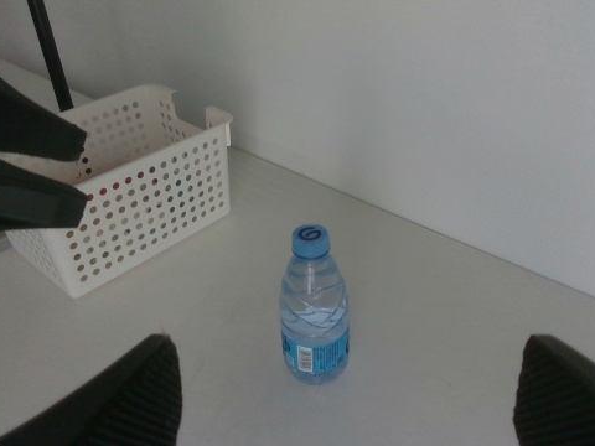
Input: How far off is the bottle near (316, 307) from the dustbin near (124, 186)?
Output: Approximately 10.7 inches.
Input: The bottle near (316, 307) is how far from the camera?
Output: Approximately 18.6 inches.
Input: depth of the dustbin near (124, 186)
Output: Approximately 24.2 inches.
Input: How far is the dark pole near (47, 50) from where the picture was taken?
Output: Approximately 28.3 inches.
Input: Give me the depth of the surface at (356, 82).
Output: Approximately 27.5 inches.
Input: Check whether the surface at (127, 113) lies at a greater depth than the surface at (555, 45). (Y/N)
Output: Y.
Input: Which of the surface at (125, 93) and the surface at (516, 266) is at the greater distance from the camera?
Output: The surface at (125, 93).
